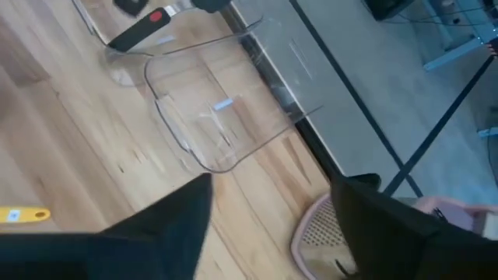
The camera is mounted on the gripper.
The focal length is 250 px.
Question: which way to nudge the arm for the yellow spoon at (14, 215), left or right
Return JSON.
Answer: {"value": "left"}

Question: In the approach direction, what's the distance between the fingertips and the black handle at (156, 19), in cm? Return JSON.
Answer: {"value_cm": 32.1}

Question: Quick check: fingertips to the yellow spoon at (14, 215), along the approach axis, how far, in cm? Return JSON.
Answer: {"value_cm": 13.9}

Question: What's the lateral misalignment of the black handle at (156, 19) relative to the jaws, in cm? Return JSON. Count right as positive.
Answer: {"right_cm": -15.0}

